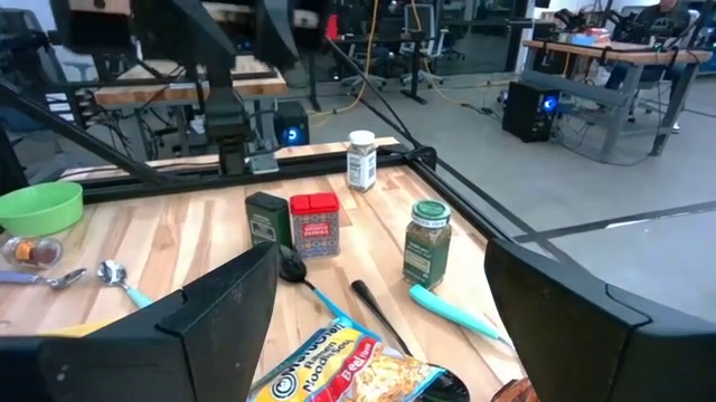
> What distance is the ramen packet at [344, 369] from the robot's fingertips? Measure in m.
0.228
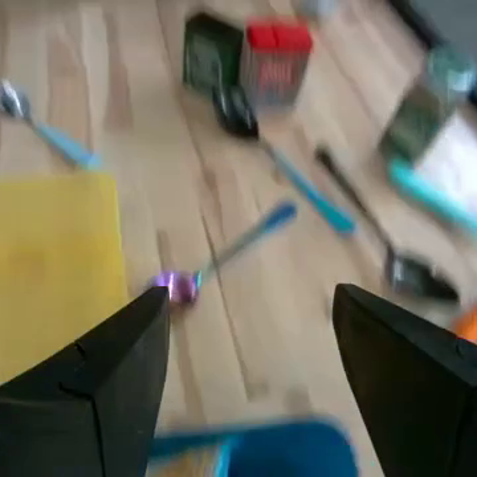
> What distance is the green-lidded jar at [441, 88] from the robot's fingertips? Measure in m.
0.350
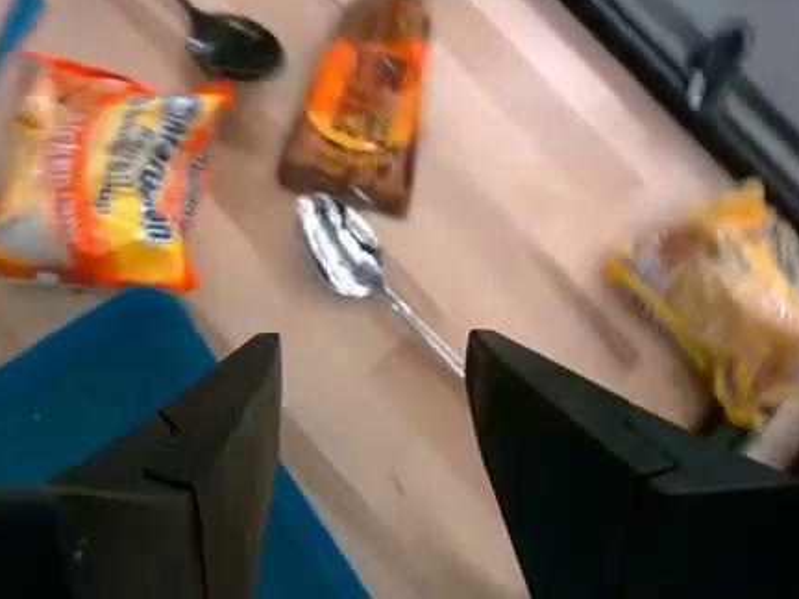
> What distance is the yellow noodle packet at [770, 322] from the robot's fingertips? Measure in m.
0.289
